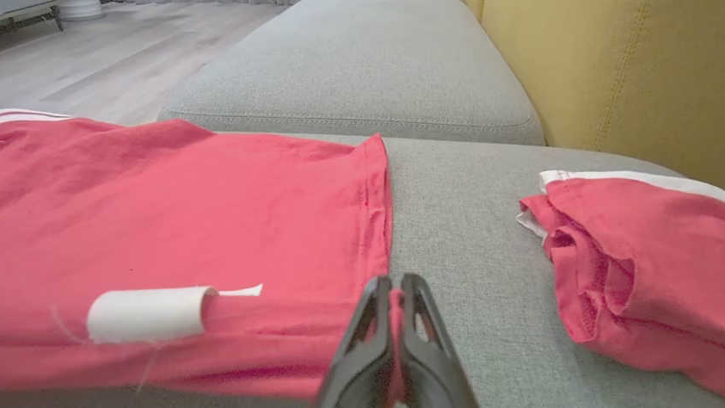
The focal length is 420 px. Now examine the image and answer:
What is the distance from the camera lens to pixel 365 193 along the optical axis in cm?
28.2

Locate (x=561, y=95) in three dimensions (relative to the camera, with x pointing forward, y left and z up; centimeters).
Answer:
(58.7, -27.5, 14.9)

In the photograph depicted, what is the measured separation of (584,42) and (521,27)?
0.356 meters

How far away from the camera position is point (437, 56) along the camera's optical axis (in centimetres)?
72.6

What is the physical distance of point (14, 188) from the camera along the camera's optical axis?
285 millimetres

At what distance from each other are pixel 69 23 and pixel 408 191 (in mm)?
3407

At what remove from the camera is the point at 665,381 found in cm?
17.4

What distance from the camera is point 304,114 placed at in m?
0.570

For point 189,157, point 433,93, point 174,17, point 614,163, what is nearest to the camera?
point 189,157

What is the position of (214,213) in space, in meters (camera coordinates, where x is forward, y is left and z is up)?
(0.264, 0.089, -0.007)

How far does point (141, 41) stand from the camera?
2442 millimetres

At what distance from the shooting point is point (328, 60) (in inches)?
26.49

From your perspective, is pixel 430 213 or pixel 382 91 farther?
pixel 382 91

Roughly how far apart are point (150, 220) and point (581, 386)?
24.7cm

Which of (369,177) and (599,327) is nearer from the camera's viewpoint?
(599,327)

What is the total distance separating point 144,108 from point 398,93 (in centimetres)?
128.5

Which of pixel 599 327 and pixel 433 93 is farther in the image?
pixel 433 93

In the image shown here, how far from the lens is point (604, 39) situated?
49.0 centimetres

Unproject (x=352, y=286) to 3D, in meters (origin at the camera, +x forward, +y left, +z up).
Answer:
(0.202, 0.005, -0.040)

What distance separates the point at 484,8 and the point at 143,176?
1.313 meters

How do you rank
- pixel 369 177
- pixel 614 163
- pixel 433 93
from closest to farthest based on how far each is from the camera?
pixel 369 177 → pixel 614 163 → pixel 433 93

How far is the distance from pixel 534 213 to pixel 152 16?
11.209ft

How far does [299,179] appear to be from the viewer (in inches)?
11.97
